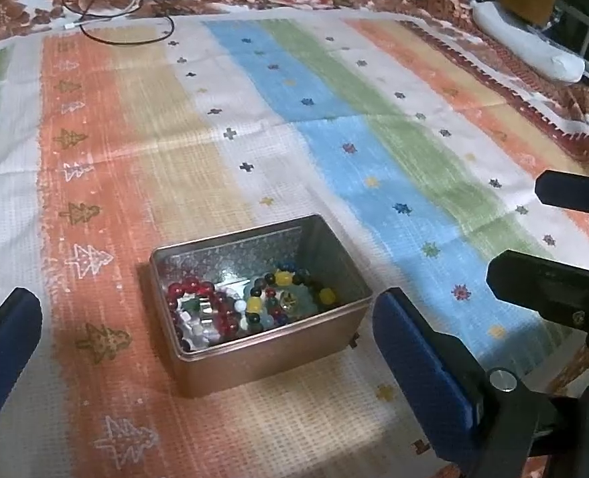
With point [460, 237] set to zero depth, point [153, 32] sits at 8.3 in.
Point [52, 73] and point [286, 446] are 23.4 in apart.
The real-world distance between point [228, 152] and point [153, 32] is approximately 14.8 in.
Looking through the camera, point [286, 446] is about 10.2 in away.
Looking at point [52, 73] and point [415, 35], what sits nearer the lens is point [52, 73].
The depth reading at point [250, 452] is 10.0 in.
